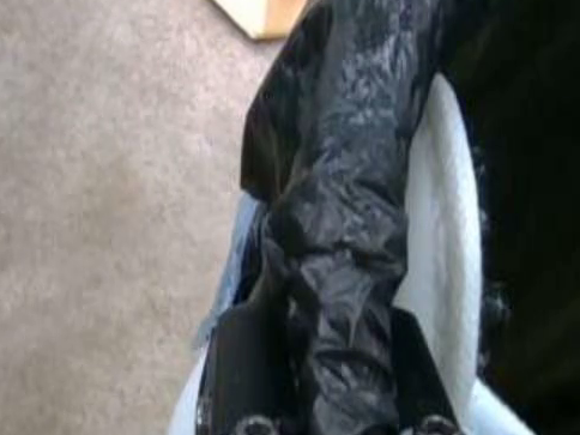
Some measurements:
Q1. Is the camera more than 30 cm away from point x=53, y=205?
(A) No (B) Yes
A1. B

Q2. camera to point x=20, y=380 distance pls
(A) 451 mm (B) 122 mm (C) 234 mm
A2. A

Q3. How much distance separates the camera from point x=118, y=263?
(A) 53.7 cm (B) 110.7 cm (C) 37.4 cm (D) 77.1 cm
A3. A

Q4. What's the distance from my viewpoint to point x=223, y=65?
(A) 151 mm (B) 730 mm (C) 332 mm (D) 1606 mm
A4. B

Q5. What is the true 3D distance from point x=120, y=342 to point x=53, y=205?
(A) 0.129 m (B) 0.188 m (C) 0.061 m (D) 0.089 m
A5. A

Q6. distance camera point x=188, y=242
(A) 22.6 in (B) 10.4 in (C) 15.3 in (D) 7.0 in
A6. A

